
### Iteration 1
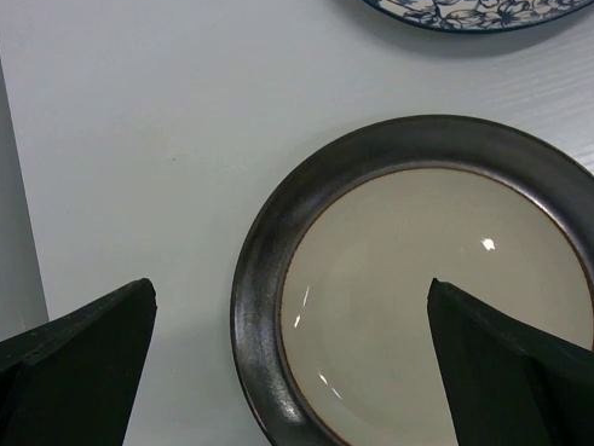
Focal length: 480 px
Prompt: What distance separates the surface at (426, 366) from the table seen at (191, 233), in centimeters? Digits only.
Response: 17

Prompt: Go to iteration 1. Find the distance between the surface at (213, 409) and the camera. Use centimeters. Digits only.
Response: 30


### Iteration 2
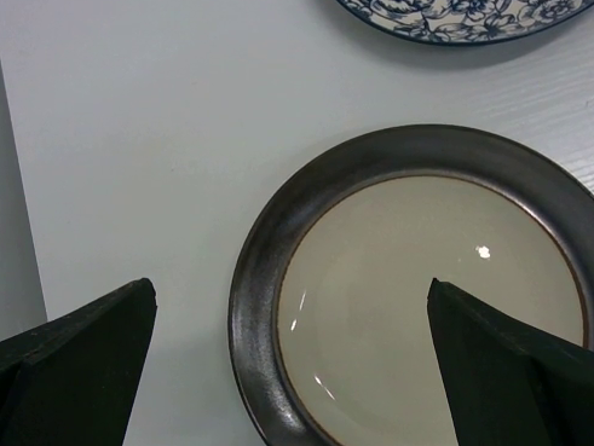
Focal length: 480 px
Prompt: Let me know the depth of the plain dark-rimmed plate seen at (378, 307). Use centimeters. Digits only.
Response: 28


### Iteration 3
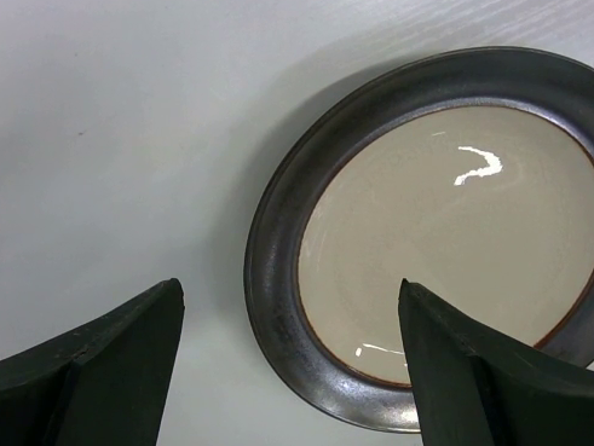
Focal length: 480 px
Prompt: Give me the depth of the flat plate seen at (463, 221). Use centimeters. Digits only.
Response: 25

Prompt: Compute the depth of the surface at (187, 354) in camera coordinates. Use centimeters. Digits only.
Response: 28


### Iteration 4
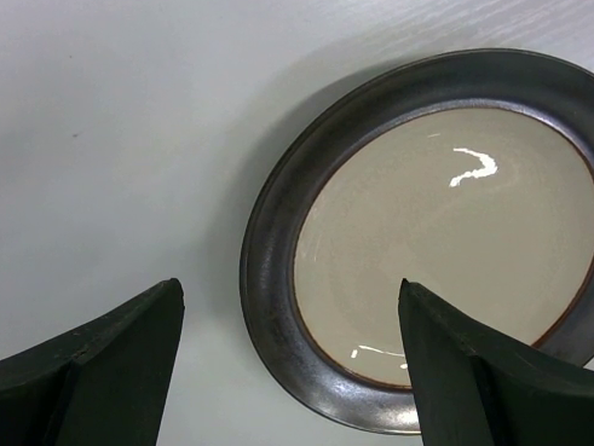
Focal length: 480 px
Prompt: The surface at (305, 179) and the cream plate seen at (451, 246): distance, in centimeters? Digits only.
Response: 9

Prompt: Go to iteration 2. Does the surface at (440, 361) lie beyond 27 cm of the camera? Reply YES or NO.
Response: NO

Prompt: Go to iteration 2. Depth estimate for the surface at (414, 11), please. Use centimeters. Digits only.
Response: 29

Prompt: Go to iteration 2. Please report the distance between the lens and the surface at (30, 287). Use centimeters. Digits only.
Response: 44

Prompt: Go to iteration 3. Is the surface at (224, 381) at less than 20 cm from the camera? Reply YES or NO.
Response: NO

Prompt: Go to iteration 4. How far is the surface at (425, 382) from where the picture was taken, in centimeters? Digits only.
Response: 12

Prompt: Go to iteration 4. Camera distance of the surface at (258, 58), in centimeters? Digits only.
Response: 21

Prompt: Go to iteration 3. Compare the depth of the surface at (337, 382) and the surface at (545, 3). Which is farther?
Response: surface at (337, 382)

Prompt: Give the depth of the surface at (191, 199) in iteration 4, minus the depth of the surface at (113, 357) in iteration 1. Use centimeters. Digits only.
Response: 12

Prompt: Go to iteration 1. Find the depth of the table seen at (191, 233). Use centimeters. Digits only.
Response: 32

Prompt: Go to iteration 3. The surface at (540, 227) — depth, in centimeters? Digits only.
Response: 25

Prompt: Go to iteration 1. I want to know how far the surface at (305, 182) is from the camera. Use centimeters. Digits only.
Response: 27

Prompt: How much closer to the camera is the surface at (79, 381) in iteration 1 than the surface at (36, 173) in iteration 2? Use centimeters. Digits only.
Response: 27

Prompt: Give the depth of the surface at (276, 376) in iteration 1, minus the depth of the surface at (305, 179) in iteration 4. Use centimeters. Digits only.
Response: 5

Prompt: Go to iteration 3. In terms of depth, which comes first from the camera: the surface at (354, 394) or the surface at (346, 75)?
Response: surface at (346, 75)

